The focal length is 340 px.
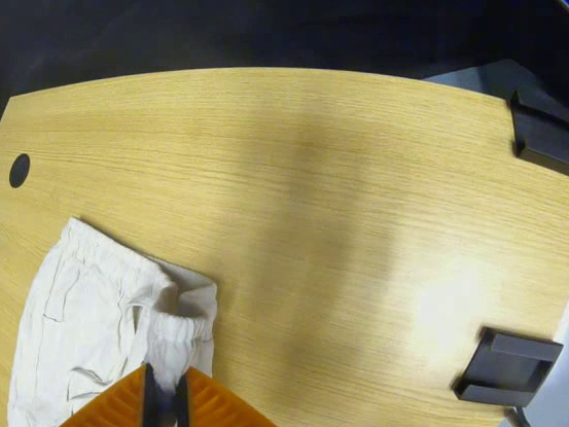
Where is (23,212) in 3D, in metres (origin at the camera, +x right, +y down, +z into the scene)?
(-0.330, -0.006, 0.326)

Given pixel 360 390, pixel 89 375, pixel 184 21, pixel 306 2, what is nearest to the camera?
pixel 360 390

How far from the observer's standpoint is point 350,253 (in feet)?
0.746

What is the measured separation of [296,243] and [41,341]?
0.974 ft

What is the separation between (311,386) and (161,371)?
0.136 m

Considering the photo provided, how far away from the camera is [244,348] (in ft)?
0.747

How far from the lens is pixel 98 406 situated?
8.1cm

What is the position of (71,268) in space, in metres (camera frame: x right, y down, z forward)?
(-0.200, 0.060, 0.262)

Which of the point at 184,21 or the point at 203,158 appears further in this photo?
the point at 184,21

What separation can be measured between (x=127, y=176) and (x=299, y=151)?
16.9 cm

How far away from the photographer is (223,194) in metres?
0.261

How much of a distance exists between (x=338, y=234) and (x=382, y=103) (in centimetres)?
12.0

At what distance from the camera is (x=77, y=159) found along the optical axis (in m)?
0.317

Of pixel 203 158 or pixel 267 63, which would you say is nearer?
pixel 203 158

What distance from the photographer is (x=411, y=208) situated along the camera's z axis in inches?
8.80

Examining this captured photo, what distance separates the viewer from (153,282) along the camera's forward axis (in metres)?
0.240

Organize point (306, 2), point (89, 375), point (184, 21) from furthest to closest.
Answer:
point (306, 2)
point (184, 21)
point (89, 375)

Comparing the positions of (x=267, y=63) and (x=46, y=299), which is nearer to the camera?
(x=46, y=299)

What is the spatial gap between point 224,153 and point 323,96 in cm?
10.1

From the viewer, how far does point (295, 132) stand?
257 mm

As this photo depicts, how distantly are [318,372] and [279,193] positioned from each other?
15.1 cm

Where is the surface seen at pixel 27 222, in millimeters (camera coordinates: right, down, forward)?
(-315, 10, 318)

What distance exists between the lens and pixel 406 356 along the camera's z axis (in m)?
0.200
